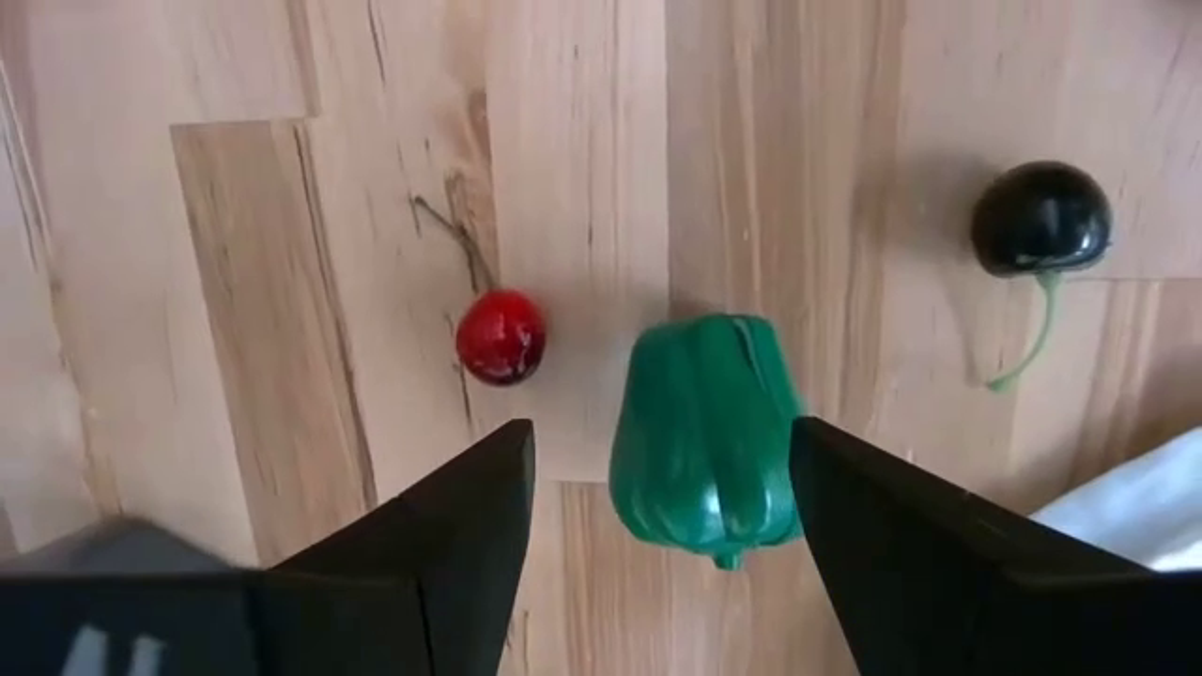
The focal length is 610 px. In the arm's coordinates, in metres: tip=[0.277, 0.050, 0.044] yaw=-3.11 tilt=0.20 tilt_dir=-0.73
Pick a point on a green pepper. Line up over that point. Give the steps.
Green pepper: at (708, 436)
Going straight down, the gripper lands at: (676, 408)
Offset right in the image ≈ 0.007 m
Offset up in the image ≈ -0.004 m
Image right, in the arm's axes = (cos(yaw), sin(yaw)) = (cos(-3.11), sin(-3.11)) = (-1.000, -0.032)
Image up, in the arm's axes = (-sin(yaw), cos(yaw)) = (0.032, -1.000)
Move = offset right × image right + offset up × image up = 0.007 × (-1.000, -0.032) + (-0.004) × (0.032, -1.000) = (-0.007, 0.004) m
New position = tip + move = (0.277, 0.050) + (-0.007, 0.004) = (0.270, 0.054) m
Distance to move = √((-0.007)² + 0.004²) = 0.008 m
Lined up before the move (within 0.02 m)? 0.008 < 0.02, so yes
